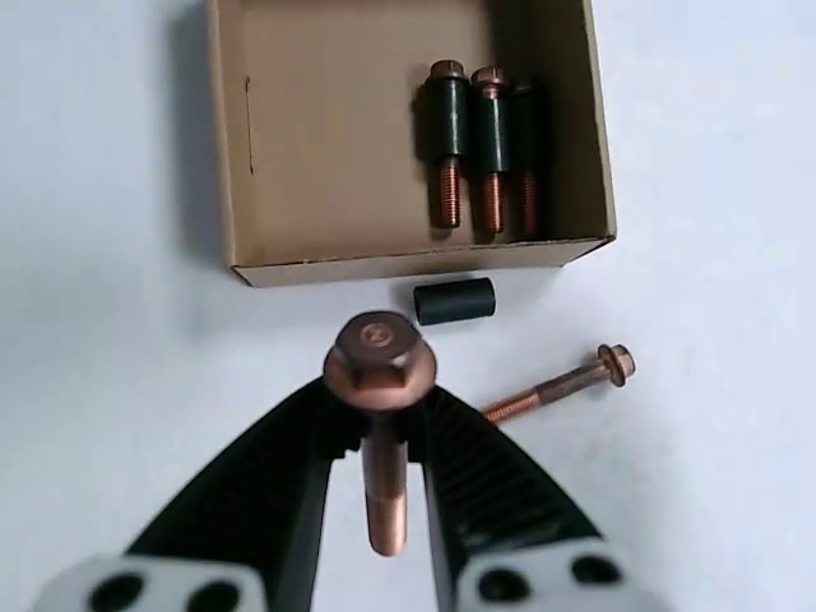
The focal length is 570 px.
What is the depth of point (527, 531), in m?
0.086
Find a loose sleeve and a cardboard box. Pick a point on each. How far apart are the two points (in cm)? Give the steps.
Loose sleeve: at (455, 304), depth ~ 26.9 cm
Cardboard box: at (332, 126), depth ~ 29.4 cm
Offset across the image ~ 10.9 cm
Depth offset = 29.4 - 26.9 = 2.5 cm
Straight-line distance = sqrt(offset across the image**2 + depth offset**2) = sqrt(10.9**2 + 2.5**2) = 11.2 cm
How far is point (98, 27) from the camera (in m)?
0.296
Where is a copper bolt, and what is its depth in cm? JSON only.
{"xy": [384, 480], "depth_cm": 13.3}
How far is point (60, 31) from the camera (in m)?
0.294
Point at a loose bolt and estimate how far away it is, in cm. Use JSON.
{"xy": [561, 381], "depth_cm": 27.9}
